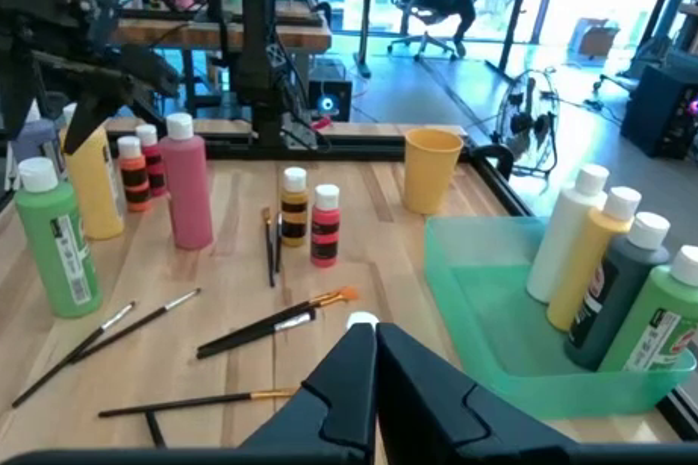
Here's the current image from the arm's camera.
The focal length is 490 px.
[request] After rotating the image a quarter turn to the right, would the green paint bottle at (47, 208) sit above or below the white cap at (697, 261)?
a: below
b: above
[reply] b: above
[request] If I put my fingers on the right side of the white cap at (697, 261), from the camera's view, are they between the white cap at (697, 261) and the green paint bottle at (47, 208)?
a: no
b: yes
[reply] a: no
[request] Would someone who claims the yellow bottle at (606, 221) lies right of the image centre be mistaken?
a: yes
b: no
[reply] b: no
